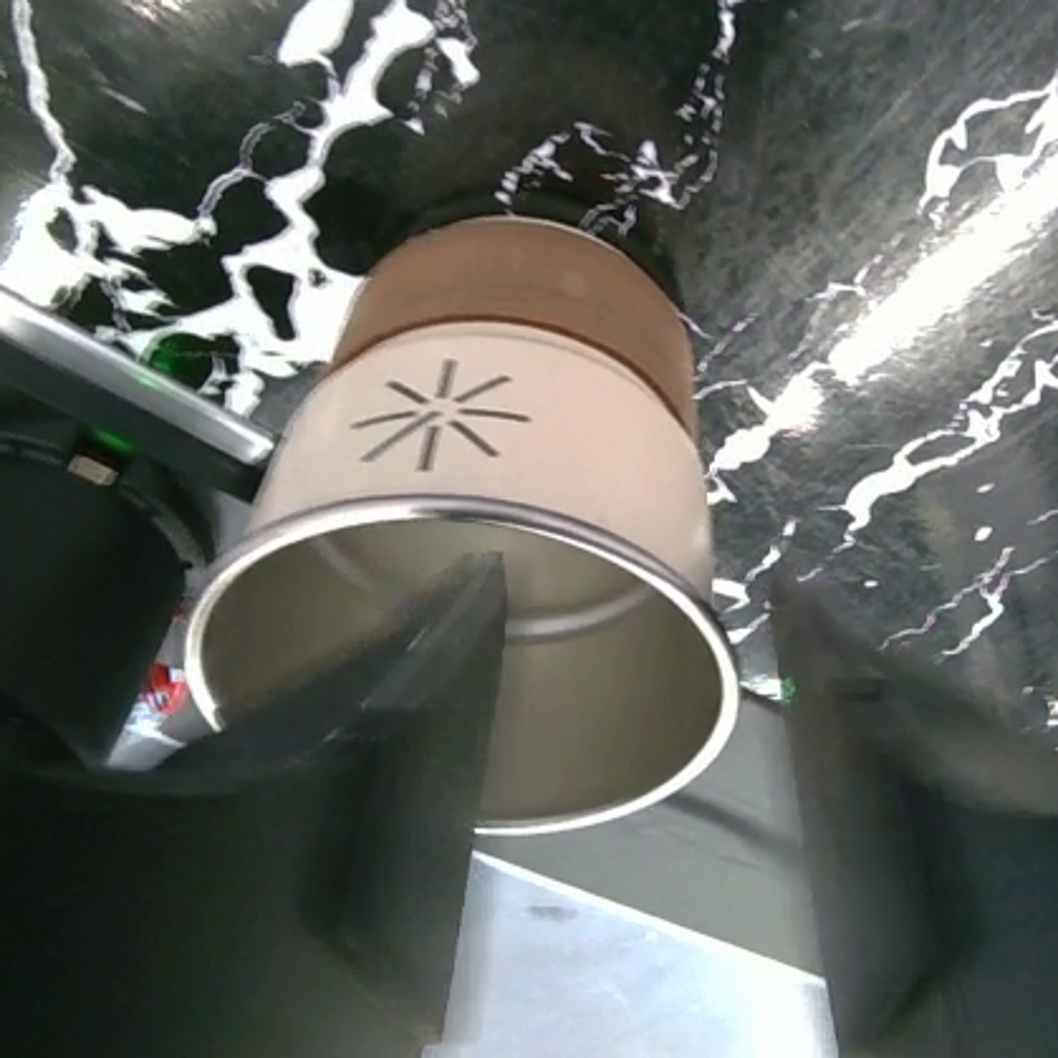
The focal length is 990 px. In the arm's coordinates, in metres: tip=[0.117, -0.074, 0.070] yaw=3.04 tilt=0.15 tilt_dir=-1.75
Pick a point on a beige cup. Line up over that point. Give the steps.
Beige cup: at (503, 407)
Spot straight below the gripper: (638, 346)
Error right in the image ≈ -0.018 m
Error up in the image ≈ 0.031 m (measured parallel to the ground, though from here the point appears below the landing spot)
Image right, in the arm's axes = (cos(yaw), sin(yaw)) = (cos(3.04), sin(3.04)) = (-0.995, 0.101)
Image up, in the arm's axes = (-sin(yaw), cos(yaw)) = (-0.101, -0.995)
Move = error right × image right + error up × image up = -0.018 × (-0.995, 0.101) + 0.031 × (-0.101, -0.995) = (0.015, -0.033) m
New position = tip + move = (0.117, -0.074) + (0.015, -0.033) = (0.132, -0.107) m
Length of the move = √(0.015² + (-0.033)²) = 0.036 m
Lined up to begin with (within 0.02 m)? 0.036 ≥ 0.02, so no
